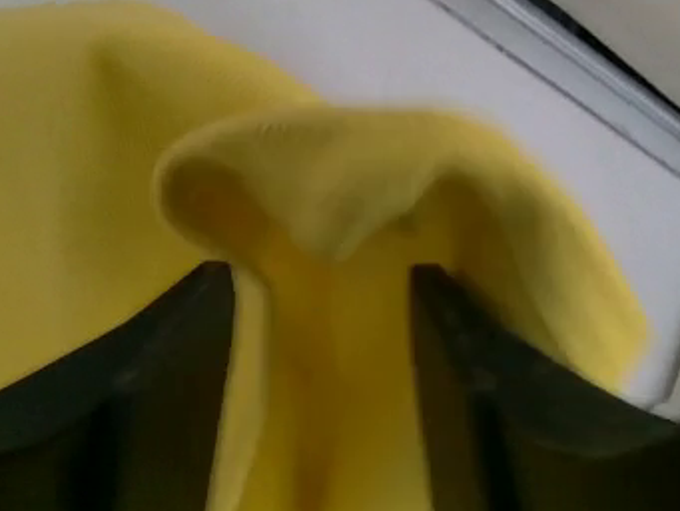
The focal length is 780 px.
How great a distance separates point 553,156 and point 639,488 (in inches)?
17.63

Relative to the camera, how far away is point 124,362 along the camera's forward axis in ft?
0.313

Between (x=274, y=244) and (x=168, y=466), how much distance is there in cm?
8.5

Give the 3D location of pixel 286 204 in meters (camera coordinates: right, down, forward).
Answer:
(-0.011, -0.011, 0.166)

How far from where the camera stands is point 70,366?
0.095m

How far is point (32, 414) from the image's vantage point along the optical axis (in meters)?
0.079

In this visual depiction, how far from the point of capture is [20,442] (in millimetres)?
66

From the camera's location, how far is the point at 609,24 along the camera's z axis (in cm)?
47.5

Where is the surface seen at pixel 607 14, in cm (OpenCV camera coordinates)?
(16.4, -14.8, 46.6)

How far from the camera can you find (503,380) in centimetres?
8.8

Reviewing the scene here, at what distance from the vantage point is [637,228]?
48.6 cm

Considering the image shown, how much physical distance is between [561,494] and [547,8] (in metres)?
0.480

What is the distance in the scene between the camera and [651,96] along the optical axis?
0.505 metres

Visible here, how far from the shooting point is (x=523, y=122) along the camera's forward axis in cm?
46.2

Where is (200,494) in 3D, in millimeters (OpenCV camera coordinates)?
(-20, 34, 114)

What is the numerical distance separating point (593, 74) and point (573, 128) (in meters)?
0.043

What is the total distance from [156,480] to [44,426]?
0.021 metres
